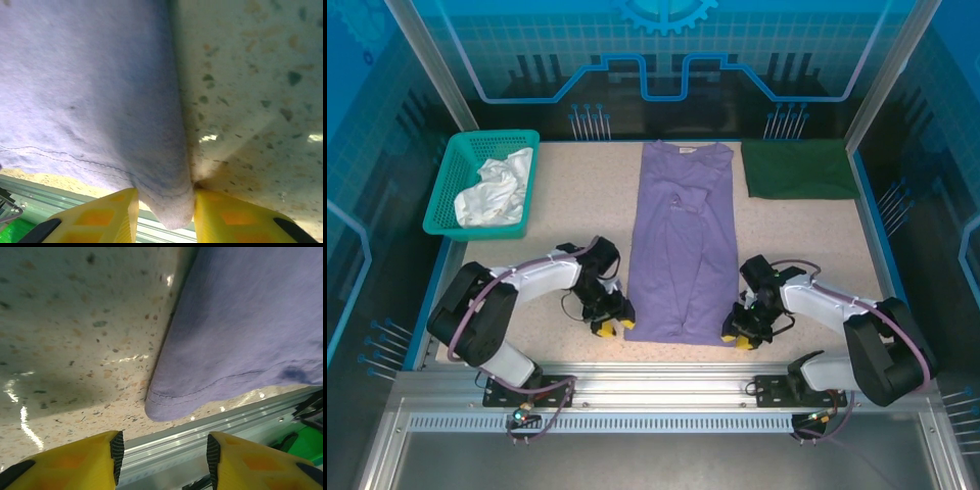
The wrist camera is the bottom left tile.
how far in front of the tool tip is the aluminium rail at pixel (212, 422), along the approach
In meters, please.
I'd say 0.084 meters.
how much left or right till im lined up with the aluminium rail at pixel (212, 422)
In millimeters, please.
48 millimeters right or so.
